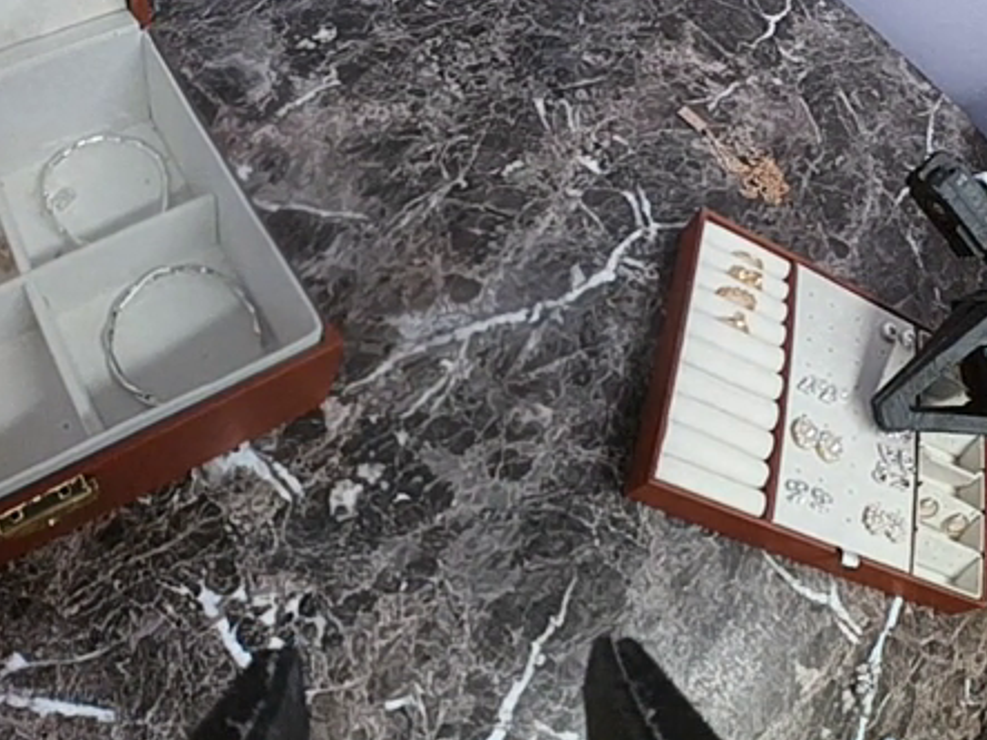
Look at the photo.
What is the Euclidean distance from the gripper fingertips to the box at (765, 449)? ~269 mm
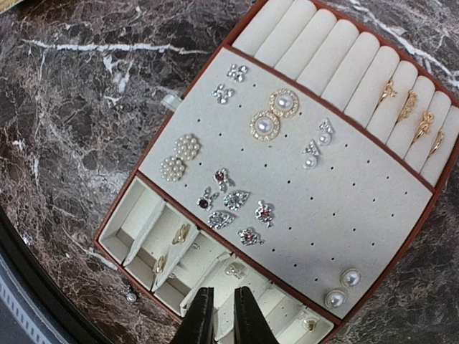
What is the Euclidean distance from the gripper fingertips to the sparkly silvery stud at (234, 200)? ~49 mm
